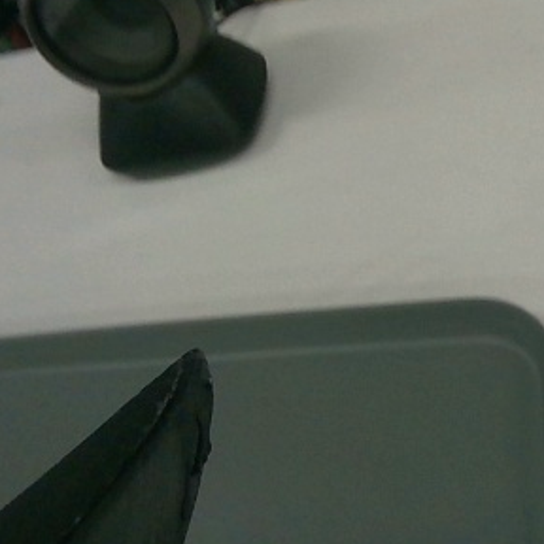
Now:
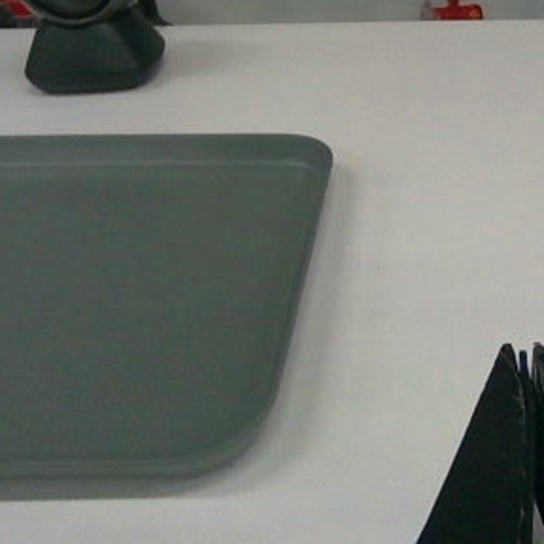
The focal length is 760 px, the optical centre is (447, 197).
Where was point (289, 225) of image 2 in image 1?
[517, 509]
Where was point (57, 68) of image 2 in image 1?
[139, 148]
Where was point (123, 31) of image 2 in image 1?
[209, 79]
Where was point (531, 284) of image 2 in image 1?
out of view
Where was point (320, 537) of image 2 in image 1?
out of view
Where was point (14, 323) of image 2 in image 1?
out of view
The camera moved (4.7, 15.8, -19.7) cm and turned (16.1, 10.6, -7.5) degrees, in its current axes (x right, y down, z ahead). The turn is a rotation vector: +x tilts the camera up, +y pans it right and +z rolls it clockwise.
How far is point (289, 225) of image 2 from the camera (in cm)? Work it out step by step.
Match in image 1: (517, 509)
Lens distortion: small
Without the rotation = (517, 509) rotated by (-16.1, -10.6, 7.5) degrees = (310, 801)
Shift in y = 801 - 225 = 576 px
Pixels from centre = 801 - 197 = 604 px
Depth = (focal length * move down - pixels from centre * move ahead) / shift = (760 * 15.8 - 604 * (-19.7)) / 576 = (12008 - (-11898.8)) / 576 = 23906.8 / 576 = 41.5 cm
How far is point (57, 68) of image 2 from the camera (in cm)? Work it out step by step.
Match in image 1: (139, 148)
Lens distortion: small
Without the rotation = (139, 148) rotated by (-16.1, -10.6, 7.5) degrees = (-51, 315)
Shift in y = 315 - 68 = 247 px
Pixels from centre = 315 - 197 = 118 px
Depth = (focal length * move down - pixels from centre * move ahead) / shift = (760 * 15.8 - 118 * (-19.7)) / 247 = (12008 - (-2324.6)) / 247 = 14332.6 / 247 = 58.0 cm
